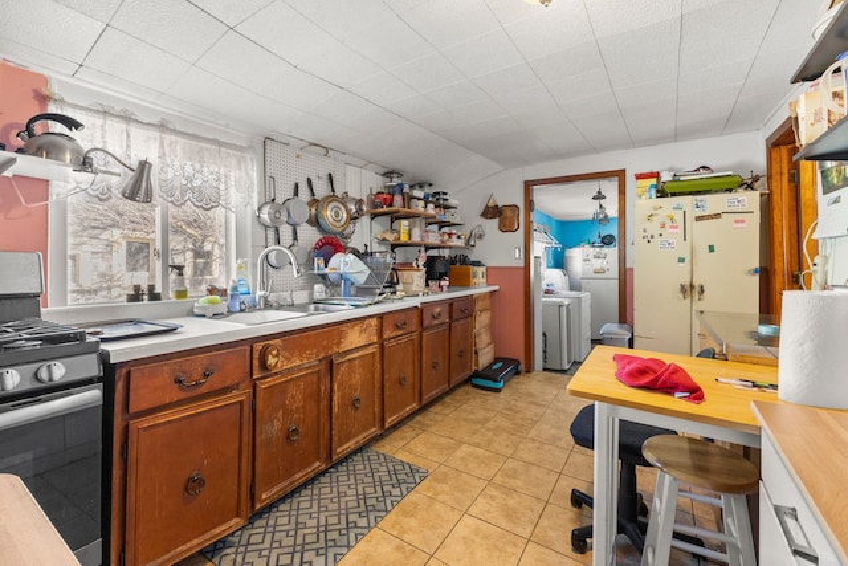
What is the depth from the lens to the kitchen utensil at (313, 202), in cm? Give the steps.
Opposite edges: (311, 178), (313, 226)
Real span parallel to the image plane ≈ 37.3 cm
Span in the image = √((313 − 311)² + (226 − 178)²) = 48 px
Focal length ≈ 370 px
Distance = focal length × real span / span in the image = 370 × 37.3 / 48 = 287.5 cm
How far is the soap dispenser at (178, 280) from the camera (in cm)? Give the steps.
Opposite edges: (177, 264), (180, 299)
Real span parallel to the image plane ≈ 20.2 cm
Span in the image = √((180 − 177)² + (299 − 264)²) = 35 px
Distance = focal length × real span / span in the image = 370 × 20.2 / 35 = 213.5 cm
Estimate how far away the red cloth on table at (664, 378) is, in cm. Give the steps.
Opposite edges: (615, 366), (701, 387)
Real span parallel to the image plane ≈ 28.8 cm
Span in the image = √((701 − 615)² + (387 − 366)²) = 89 px
Distance = focal length × real span / span in the image = 370 × 28.8 / 89 = 119.7 cm
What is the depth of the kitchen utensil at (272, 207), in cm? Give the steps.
Opposite edges: (268, 177), (284, 225)
Real span parallel to the image plane ≈ 33.5 cm
Span in the image = √((284 − 268)² + (225 − 177)²) = 51 px
Distance = focal length × real span / span in the image = 370 × 33.5 / 51 = 243.0 cm
